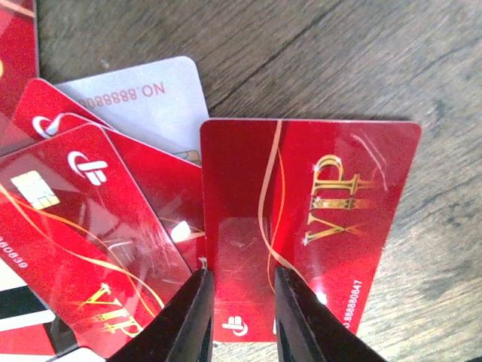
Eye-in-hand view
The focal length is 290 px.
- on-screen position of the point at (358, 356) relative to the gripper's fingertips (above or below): below
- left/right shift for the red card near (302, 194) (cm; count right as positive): +1.5
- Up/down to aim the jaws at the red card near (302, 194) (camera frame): up
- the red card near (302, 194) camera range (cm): 8.0
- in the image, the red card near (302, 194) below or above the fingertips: above
